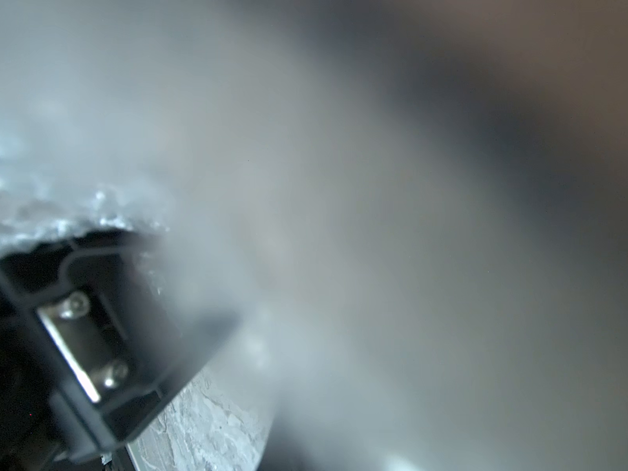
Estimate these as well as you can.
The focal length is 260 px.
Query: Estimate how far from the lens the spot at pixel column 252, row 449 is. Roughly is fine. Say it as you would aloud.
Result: Sixteen centimetres
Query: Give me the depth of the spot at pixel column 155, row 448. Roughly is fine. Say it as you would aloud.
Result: Twenty-six centimetres
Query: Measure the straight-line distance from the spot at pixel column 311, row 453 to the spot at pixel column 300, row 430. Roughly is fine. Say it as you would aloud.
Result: One centimetre
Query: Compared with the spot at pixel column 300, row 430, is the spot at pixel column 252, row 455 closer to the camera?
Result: No
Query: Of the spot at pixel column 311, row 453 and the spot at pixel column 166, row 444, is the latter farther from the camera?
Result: Yes
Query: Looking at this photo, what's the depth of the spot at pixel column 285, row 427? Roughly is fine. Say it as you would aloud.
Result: Seven centimetres
